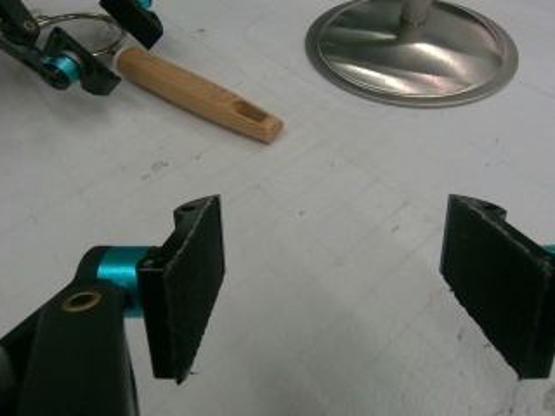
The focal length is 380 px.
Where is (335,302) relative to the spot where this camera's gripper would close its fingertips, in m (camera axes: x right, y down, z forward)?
(0.010, 0.032, 0.041)

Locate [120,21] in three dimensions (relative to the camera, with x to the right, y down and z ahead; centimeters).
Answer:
(-10.4, -12.4, 25.3)

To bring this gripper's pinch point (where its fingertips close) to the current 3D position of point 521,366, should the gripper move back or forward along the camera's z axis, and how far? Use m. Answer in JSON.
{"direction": "back", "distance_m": 0.040}

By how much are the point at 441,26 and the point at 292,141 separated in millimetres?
145

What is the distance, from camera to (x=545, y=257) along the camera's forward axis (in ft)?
0.22

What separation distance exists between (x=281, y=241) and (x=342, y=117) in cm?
9.4

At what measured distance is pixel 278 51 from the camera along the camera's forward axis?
27.2 centimetres

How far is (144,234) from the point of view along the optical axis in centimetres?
18.1

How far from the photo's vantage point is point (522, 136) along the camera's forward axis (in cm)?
20.4

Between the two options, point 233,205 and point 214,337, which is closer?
point 214,337

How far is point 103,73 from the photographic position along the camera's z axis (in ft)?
0.73

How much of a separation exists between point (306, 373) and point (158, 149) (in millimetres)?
144

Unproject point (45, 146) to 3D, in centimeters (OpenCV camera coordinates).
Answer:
(-13.4, -3.6, 22.4)

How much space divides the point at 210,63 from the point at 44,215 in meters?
0.15

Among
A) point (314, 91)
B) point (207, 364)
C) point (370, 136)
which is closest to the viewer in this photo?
point (207, 364)

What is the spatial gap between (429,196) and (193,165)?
0.12m

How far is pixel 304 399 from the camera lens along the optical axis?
132mm

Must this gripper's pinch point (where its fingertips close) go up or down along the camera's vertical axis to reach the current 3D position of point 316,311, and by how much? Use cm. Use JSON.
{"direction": "down", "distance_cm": 3.5}

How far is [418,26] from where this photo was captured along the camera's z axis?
253 mm

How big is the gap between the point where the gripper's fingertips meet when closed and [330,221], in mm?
67

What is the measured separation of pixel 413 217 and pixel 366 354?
0.07 m

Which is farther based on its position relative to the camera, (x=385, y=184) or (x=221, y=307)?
(x=385, y=184)

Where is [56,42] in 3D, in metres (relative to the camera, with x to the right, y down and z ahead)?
(-0.121, -0.091, 0.210)

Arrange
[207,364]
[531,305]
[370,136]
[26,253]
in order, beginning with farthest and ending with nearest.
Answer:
[370,136], [26,253], [207,364], [531,305]

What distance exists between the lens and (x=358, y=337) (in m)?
0.14

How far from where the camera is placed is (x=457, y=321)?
0.473 ft
